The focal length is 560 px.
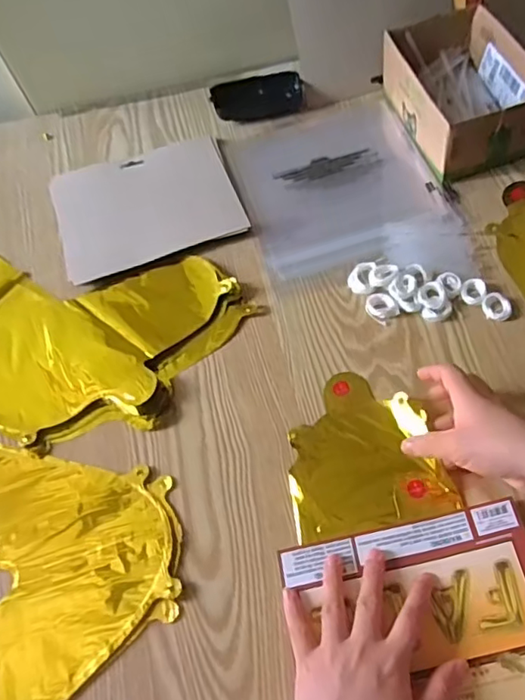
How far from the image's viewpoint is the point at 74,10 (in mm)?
676

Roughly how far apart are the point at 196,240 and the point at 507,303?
34.1 centimetres

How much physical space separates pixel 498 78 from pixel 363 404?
44.6cm

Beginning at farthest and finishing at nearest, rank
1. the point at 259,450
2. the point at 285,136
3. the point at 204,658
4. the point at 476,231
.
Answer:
the point at 285,136
the point at 476,231
the point at 259,450
the point at 204,658

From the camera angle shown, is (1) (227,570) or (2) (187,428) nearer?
(1) (227,570)

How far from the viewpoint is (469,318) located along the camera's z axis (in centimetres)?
52.8

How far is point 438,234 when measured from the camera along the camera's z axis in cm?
59.7

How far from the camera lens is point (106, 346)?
1.916 ft

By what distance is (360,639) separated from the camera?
1.189 ft

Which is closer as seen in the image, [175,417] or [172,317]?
[175,417]

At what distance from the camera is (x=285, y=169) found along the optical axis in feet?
2.288

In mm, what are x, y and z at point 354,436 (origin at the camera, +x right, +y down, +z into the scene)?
(81, 76, 475)

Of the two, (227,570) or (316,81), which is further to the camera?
(316,81)

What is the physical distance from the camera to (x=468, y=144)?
61.4 cm

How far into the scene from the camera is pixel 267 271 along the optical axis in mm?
608

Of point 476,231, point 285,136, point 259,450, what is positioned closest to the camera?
point 259,450

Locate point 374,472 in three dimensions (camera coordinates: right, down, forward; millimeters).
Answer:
(94, 104, 454)

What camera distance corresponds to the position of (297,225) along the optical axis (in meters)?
0.643

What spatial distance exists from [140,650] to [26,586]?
0.363 ft

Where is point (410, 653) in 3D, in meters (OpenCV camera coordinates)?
(0.101, 0.208, 0.351)

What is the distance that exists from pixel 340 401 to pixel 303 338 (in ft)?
0.268

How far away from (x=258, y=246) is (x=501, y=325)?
0.268 meters

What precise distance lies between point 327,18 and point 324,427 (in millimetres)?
498
